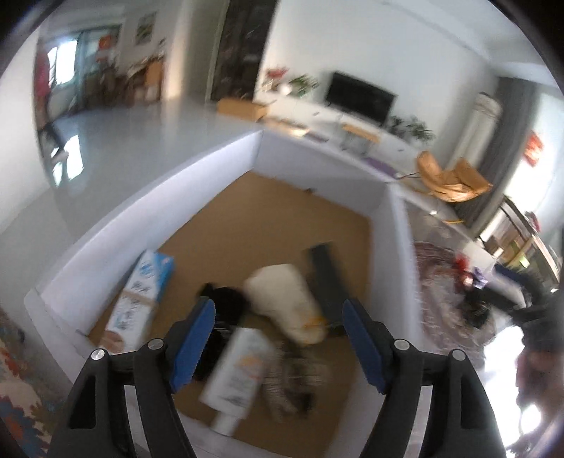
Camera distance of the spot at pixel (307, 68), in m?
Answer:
About 2.245 meters.
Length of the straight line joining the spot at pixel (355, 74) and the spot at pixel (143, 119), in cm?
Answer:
About 290.8 centimeters.
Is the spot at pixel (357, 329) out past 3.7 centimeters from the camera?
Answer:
Yes.
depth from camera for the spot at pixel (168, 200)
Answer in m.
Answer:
About 0.250 meters.
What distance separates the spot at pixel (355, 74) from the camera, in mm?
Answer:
About 2073 millimeters.
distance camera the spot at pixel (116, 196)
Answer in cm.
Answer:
About 120.8 centimeters.
